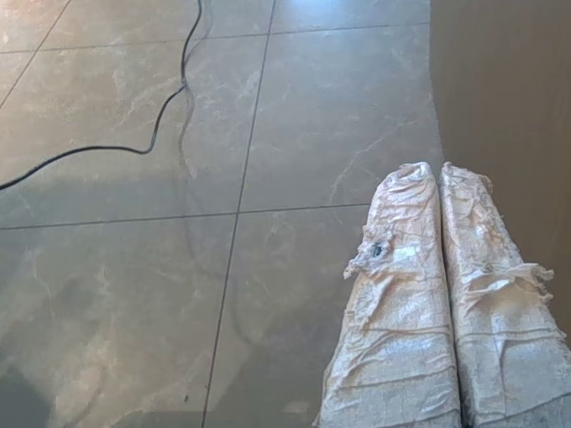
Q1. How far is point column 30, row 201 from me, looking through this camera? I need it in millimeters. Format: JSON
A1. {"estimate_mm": 1163}

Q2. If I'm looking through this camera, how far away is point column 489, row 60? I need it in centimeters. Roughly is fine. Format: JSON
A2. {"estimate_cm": 57}

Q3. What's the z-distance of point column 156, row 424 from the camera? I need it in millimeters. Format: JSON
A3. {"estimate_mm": 808}

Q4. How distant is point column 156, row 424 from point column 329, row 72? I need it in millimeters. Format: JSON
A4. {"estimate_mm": 845}

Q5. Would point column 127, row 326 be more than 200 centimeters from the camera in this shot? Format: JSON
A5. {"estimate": false}

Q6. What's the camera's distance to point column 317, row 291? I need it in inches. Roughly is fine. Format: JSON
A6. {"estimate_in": 35}

